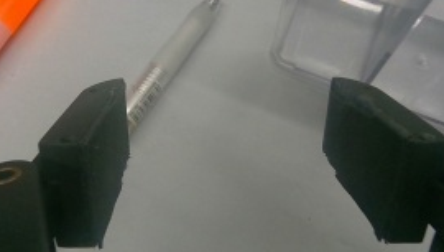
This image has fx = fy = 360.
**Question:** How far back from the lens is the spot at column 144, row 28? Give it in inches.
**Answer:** 6.7in

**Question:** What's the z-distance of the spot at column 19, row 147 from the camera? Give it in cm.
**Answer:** 14.2cm

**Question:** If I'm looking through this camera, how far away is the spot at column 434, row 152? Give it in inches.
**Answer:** 2.9in

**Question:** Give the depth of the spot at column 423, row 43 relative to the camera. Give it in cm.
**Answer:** 17.2cm

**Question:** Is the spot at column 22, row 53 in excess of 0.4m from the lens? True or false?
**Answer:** false

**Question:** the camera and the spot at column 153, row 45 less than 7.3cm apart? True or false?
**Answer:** false

